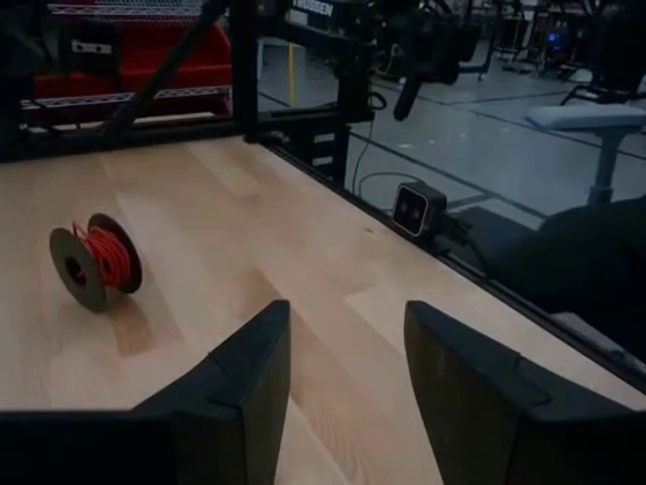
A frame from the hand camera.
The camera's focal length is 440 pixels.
Tool tip moves 11cm along its heading. Still short of the spool afterwards? Yes or no?
Answer:
yes
Work out how far left or right the spool is from the claw.
Answer:
left: 18.9cm
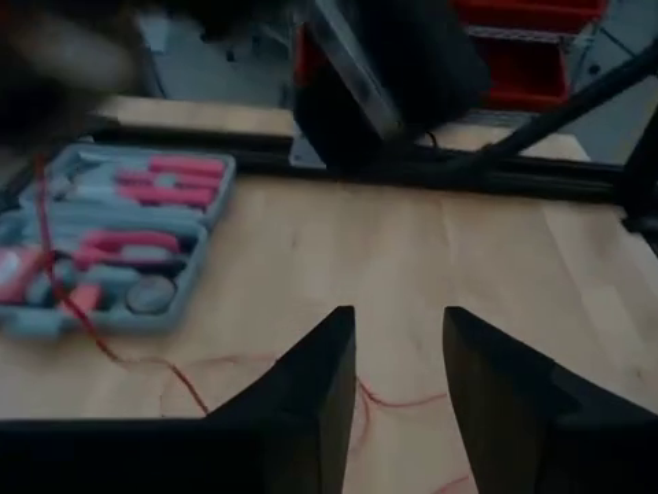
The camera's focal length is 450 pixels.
Tool tip moves 10cm along its heading. Still short of the grey tool tray at pixel x=37, y=321 afterwards? Yes or no?
Answer:
yes
Work out how far left or right the grey tool tray at pixel x=37, y=321 is from the claw.
Answer:
left: 26.9cm
